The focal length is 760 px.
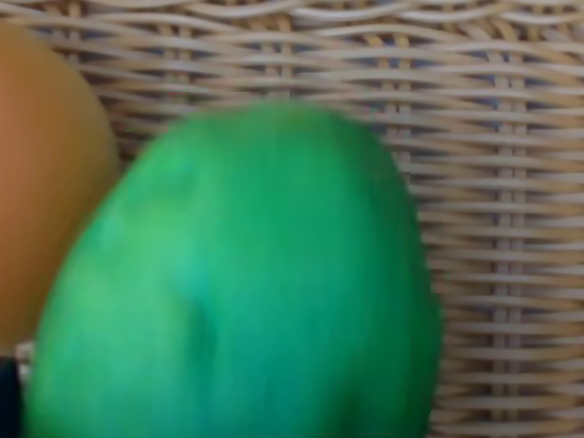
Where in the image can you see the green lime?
[241, 307]

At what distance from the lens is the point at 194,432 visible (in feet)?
0.307

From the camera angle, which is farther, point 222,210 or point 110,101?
point 110,101

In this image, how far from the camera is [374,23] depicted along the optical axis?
0.173 m

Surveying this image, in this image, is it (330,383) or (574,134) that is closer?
(330,383)

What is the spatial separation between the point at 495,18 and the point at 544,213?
4.5 centimetres

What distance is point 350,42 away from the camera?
0.569 feet

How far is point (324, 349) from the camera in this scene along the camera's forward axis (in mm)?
99

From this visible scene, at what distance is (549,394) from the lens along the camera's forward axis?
6.39 inches

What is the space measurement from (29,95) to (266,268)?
5.6cm

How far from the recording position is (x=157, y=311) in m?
0.096

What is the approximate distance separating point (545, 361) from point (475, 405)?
0.058 ft

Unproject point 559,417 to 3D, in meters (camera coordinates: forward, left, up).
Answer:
(0.162, -0.056, -0.041)

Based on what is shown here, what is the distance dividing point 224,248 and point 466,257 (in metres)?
0.082

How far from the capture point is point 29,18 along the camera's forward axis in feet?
0.565

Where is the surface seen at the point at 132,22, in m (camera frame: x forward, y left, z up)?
(0.173, 0.036, 0.045)

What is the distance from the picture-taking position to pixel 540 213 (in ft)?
0.550

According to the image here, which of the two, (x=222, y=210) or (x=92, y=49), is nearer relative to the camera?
(x=222, y=210)
